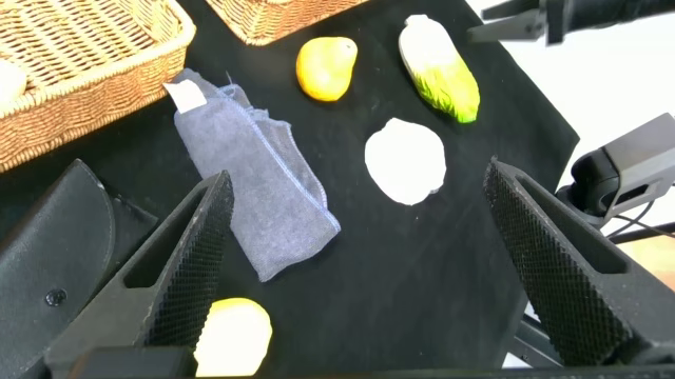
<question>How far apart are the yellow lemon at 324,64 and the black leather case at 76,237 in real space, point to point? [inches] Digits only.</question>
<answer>11.3</answer>
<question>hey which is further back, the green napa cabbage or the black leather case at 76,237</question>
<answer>green napa cabbage</answer>
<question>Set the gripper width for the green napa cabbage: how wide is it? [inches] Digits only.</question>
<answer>2.8</answer>
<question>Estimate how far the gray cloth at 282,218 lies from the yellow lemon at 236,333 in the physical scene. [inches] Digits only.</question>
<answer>4.1</answer>
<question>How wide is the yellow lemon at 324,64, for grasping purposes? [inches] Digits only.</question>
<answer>2.5</answer>
